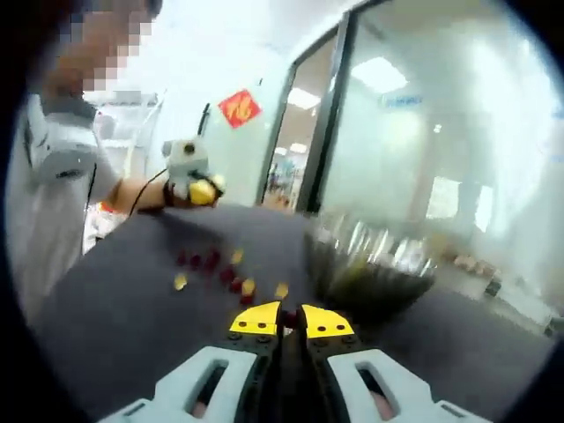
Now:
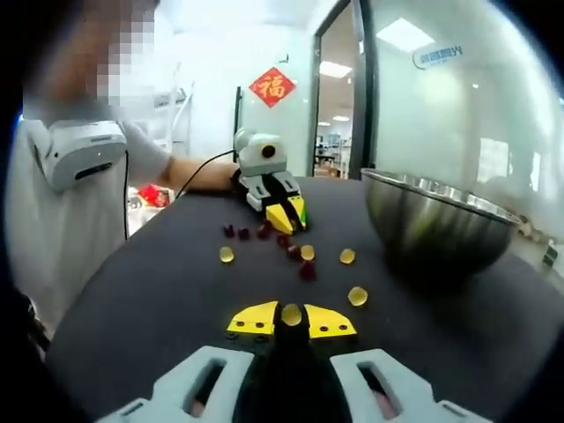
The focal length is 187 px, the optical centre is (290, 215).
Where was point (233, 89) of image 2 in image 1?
[202, 104]
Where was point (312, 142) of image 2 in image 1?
[266, 169]
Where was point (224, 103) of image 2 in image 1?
[191, 116]
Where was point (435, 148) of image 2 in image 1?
[385, 185]
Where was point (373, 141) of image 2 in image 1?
[325, 174]
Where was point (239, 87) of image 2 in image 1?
[208, 104]
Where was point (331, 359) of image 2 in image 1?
on the gripper
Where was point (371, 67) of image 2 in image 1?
[337, 103]
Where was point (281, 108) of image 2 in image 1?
[244, 131]
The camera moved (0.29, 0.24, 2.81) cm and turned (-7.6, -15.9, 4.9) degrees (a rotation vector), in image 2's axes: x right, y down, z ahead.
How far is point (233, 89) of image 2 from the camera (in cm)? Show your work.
In image 1: (202, 104)
Lens distortion: too large to triangulate
Depth ~ 154.2 cm
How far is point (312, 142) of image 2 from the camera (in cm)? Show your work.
In image 1: (266, 169)
Lens distortion: small
Without the rotation = (266, 169) rotated by (7.6, 15.9, -4.9) degrees = (313, 142)
Shift in x = 313 - 312 = 1 px, too small to triangulate
Depth ~ 173.7 cm
